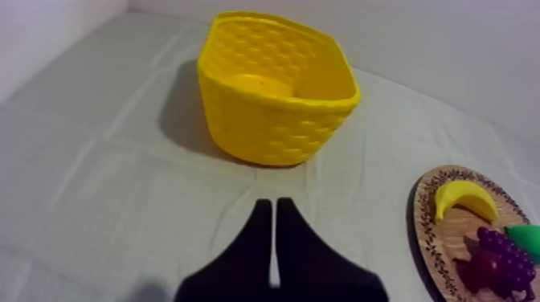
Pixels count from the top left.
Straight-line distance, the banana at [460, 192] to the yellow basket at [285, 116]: 29.8 centimetres.
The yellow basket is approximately 17.1 centimetres in width.
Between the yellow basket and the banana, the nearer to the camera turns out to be the yellow basket.
